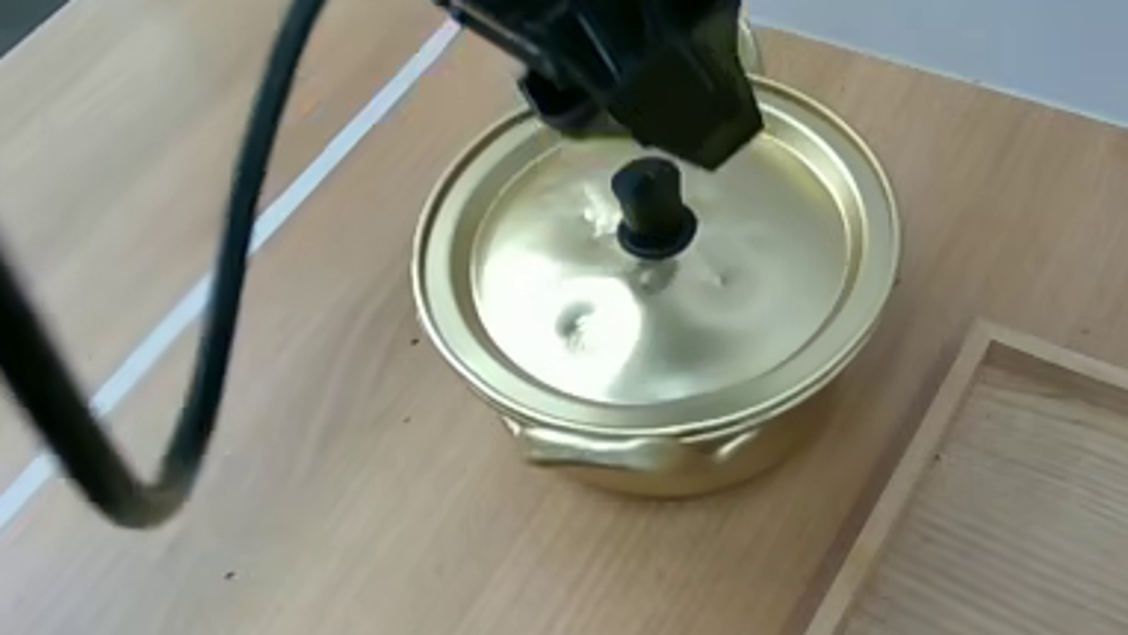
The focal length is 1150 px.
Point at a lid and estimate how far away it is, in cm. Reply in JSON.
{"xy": [580, 335], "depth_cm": 38.2}
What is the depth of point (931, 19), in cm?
51.8
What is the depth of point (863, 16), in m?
0.537
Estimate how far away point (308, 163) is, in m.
0.543
